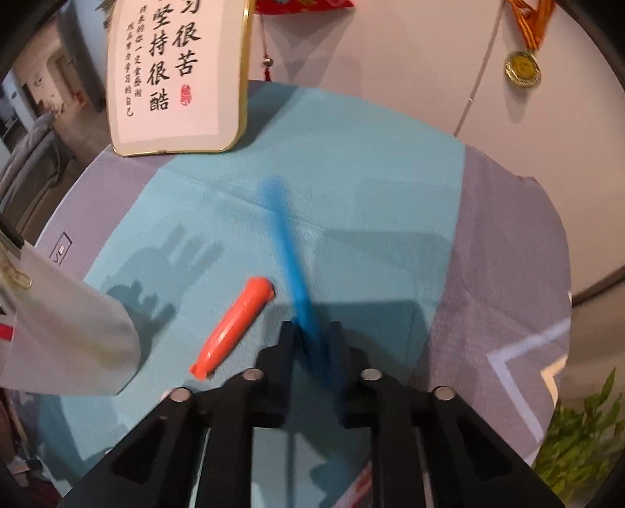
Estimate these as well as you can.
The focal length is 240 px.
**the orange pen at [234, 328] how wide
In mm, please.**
15 millimeters

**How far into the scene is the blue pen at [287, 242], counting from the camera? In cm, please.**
14.9 centimeters

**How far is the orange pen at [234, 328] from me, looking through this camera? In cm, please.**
11.9 centimeters

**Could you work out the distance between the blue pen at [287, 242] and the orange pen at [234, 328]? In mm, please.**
61 millimeters

